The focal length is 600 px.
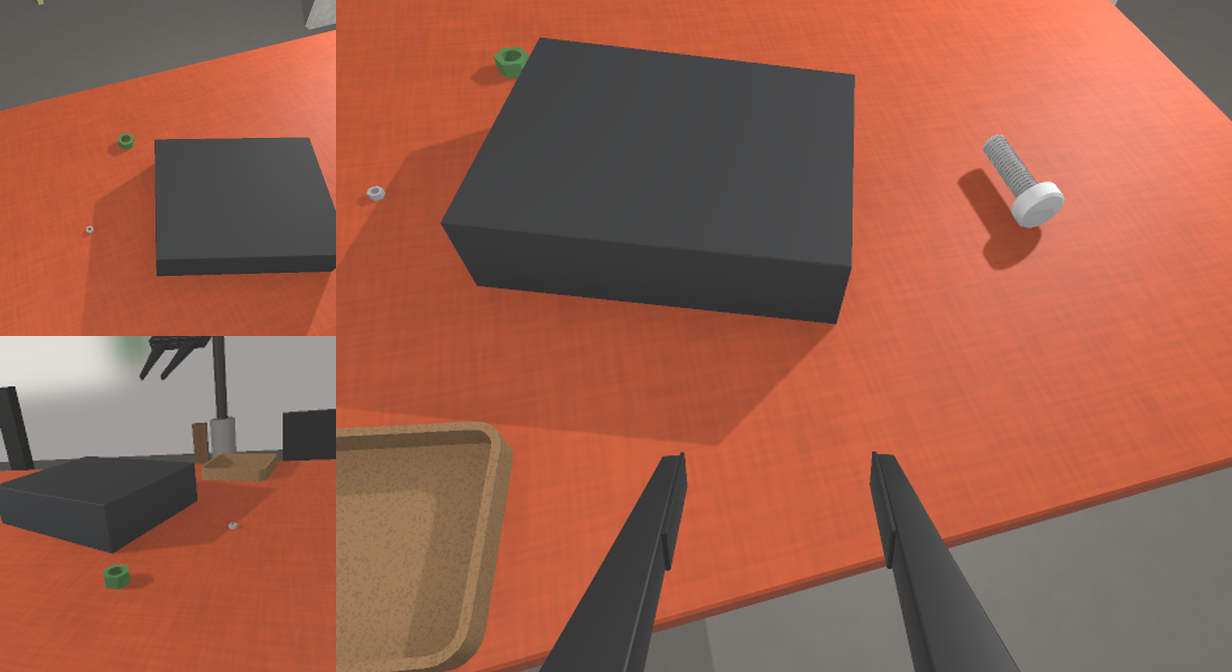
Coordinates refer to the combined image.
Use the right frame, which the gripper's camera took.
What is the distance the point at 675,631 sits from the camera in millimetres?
1134

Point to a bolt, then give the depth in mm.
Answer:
(1024,188), 471 mm

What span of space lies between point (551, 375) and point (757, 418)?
134mm

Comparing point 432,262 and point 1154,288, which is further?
point 1154,288

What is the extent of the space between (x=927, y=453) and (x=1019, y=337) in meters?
0.12

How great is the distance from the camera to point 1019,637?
3.855 ft

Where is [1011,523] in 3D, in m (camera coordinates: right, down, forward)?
(0.135, 0.111, 0.354)

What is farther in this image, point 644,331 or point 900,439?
point 644,331

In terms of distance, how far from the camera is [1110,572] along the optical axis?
1256 millimetres

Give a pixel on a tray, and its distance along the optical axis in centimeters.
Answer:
(405, 545), 31.6 centimeters

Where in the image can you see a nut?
(376, 193)

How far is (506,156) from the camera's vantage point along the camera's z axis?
391 mm

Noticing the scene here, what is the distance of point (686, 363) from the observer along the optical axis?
391 millimetres

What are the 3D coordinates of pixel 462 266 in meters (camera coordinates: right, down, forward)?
(-0.226, -0.049, 0.418)

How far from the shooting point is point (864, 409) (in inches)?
15.08

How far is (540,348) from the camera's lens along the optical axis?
1.274 ft

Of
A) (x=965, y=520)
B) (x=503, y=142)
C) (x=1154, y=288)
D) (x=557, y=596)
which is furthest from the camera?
(x=1154, y=288)

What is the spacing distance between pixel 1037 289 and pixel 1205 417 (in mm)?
137

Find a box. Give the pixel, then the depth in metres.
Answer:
(665, 183), 0.389 metres

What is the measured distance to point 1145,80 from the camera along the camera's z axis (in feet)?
2.00

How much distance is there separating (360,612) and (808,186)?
1.127 ft
